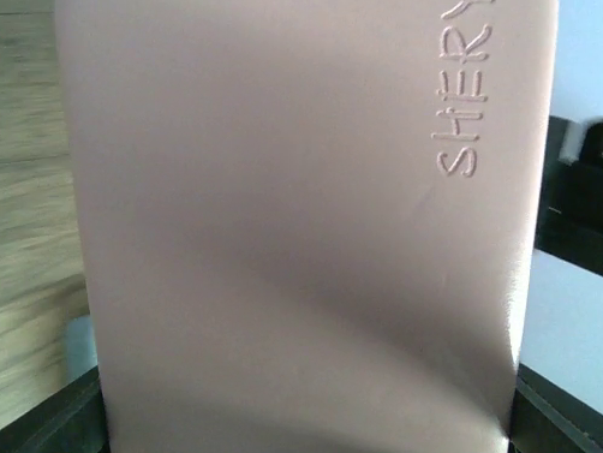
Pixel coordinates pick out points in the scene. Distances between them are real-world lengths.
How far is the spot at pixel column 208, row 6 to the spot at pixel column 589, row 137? 218 mm
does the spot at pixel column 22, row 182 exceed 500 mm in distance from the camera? no
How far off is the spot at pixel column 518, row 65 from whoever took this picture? 62 mm
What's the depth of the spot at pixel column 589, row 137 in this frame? 220 mm
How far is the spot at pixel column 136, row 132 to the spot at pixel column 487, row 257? 53 mm
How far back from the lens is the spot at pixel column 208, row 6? 62 mm
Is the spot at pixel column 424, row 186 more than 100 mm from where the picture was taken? no
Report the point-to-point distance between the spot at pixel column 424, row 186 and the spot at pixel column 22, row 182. 233 mm
